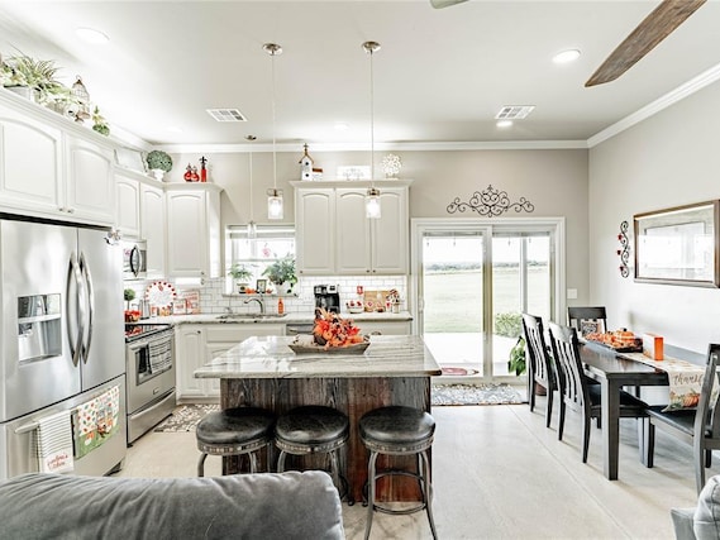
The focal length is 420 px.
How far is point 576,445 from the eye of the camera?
11.2 ft

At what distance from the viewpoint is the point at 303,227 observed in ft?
16.2

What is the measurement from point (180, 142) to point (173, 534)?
484 centimetres

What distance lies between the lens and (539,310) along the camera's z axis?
5.22m

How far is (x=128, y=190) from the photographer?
4.30 m

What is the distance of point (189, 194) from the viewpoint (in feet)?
16.3

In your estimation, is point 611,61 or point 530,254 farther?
point 530,254

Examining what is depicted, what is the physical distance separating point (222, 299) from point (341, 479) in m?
3.23

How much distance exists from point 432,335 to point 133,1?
14.1 ft

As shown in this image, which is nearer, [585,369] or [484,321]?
[585,369]

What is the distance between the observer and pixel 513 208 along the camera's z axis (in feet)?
16.8

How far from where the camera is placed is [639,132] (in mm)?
4068

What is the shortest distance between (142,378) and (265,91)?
8.96ft

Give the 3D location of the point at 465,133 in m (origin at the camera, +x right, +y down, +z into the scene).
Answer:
(1.19, -1.54, 4.73)

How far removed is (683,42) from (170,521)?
3.76 m

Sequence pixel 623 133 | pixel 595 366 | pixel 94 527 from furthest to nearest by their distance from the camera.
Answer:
pixel 623 133, pixel 595 366, pixel 94 527

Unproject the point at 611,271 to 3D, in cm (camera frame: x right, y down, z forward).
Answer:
(281, 1, 461)

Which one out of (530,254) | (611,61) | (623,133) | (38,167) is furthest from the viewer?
(530,254)

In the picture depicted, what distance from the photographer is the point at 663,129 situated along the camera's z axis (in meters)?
3.73

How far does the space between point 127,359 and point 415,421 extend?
8.58 feet

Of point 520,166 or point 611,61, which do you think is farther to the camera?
point 520,166

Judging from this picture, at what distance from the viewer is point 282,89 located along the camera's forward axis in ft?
11.6

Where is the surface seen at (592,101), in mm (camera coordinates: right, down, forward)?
(2128, -1535, 3780)
